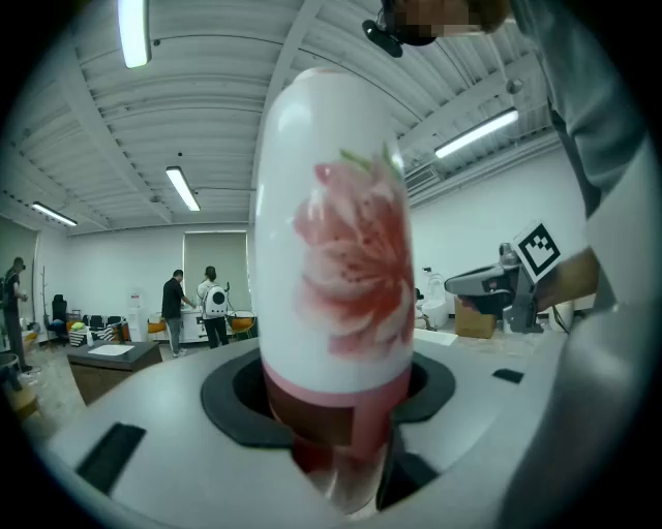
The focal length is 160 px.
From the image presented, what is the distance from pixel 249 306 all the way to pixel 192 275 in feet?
4.876

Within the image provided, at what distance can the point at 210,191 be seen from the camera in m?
2.194

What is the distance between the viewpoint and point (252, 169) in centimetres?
179.2

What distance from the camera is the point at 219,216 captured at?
3.002 m

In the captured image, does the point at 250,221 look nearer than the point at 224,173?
No

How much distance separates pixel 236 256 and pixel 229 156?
236.4cm

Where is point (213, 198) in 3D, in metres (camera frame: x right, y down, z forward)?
(-2.211, -1.202, 2.431)

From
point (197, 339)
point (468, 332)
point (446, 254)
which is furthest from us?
point (446, 254)

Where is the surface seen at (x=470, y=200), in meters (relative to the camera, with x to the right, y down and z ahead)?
(2.716, -1.193, 2.313)

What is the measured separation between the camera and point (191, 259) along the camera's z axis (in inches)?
110.90

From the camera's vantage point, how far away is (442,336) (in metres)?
1.085

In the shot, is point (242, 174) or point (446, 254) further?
point (446, 254)

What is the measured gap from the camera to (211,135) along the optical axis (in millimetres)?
1188

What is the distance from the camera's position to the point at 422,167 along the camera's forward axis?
2.232 meters

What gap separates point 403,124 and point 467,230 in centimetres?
229.5

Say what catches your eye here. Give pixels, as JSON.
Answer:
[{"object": "bottle", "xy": [336, 259]}]

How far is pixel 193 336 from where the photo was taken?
2208mm

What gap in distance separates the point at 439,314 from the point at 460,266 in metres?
1.108
